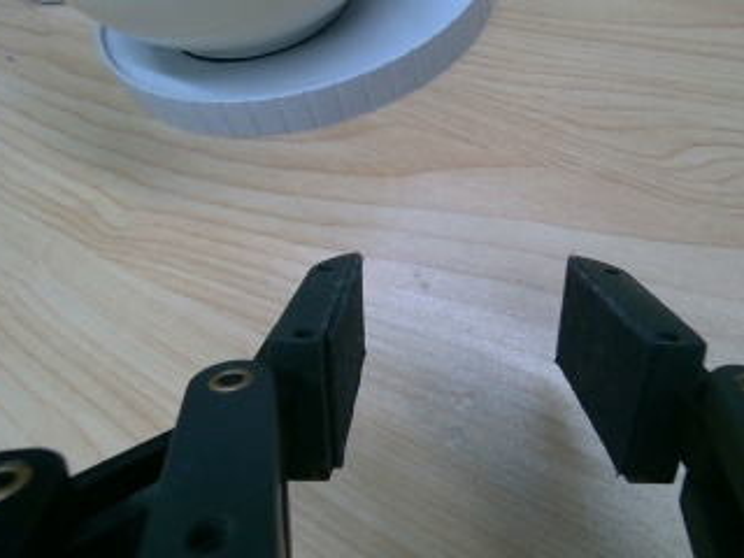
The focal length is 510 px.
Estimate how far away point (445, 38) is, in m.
0.181
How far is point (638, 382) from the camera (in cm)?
7.4
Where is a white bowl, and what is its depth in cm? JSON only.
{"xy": [208, 29], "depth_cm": 15.2}
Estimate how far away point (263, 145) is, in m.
0.178
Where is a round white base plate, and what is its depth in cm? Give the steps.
Pixel: (394, 40)
Endpoints: (130, 88), (465, 50)
Apparent size = sqrt((465 - 130)^2 + (88 - 50)^2) = 337 px
Actual size ≈ 12.4 cm
Distance = focal length * actual size / apparent size = 510 * 12.4 / 337 = 18.8 cm
